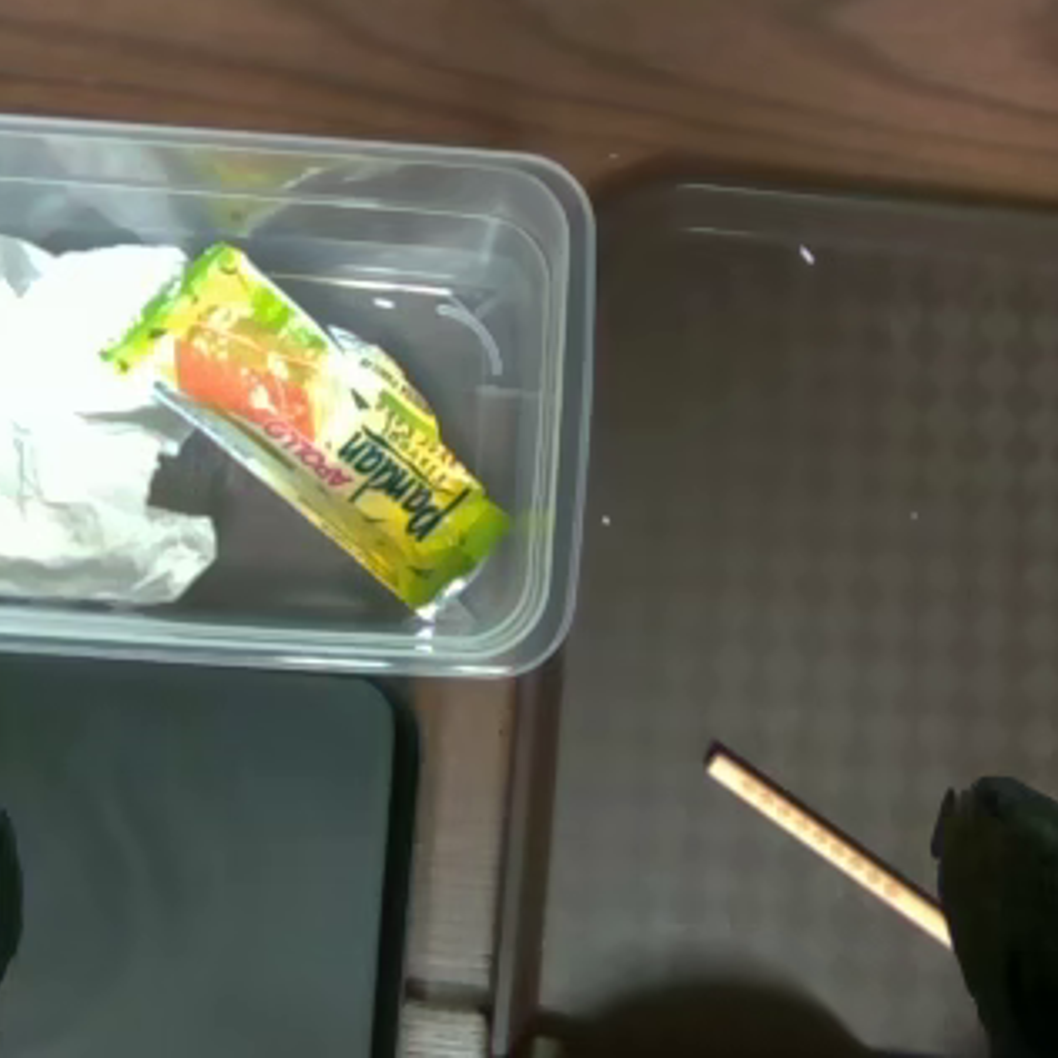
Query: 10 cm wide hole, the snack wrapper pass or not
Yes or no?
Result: yes
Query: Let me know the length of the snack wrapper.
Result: I'd guess 13.2 cm.
